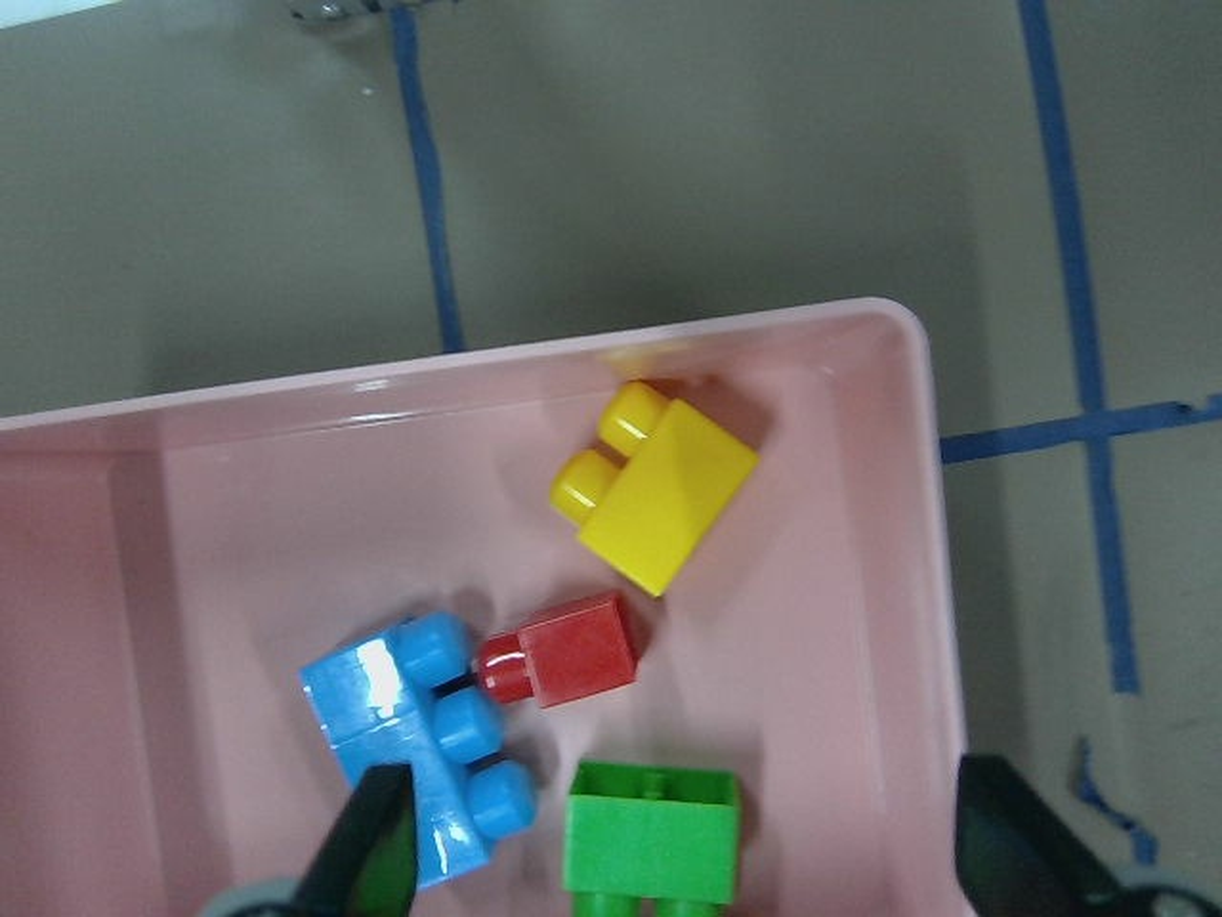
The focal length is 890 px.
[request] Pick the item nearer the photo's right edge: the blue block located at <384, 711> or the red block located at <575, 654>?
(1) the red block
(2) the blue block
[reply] 1
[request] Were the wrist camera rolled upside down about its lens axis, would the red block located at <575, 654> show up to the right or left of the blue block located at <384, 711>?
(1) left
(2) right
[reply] 1
